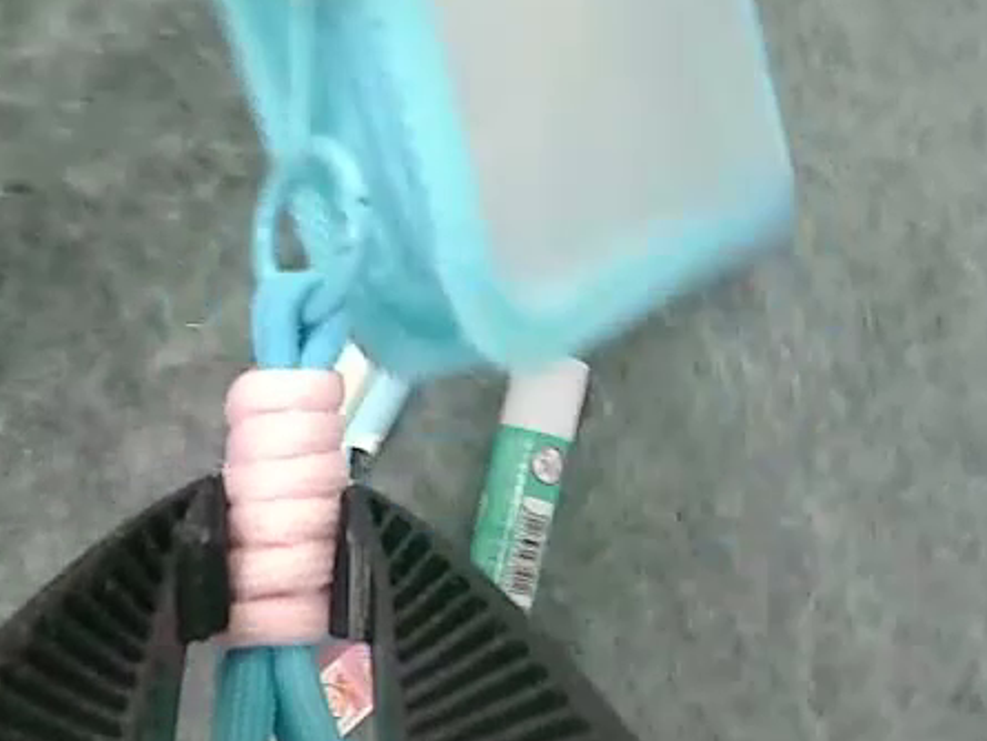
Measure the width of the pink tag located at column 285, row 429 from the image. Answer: 1.5 cm
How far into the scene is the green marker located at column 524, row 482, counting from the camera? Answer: 27.8 cm
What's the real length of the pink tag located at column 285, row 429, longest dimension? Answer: 3.6 cm
